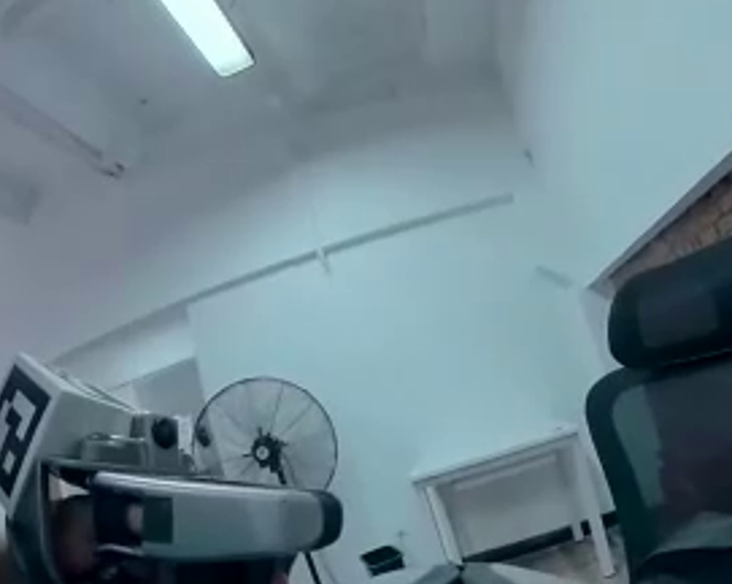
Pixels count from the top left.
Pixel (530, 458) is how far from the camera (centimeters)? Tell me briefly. The distance from the camera to pixel (530, 458) is 183.6 cm.
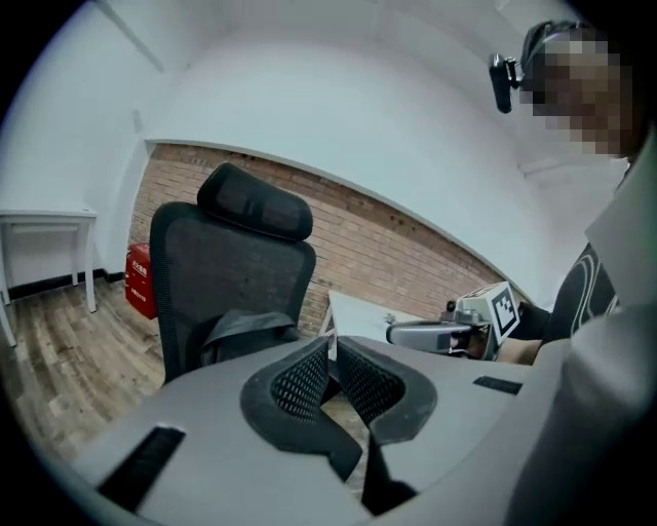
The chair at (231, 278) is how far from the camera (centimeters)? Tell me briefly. The distance from the camera to the chair at (231, 278) is 39.2 cm.
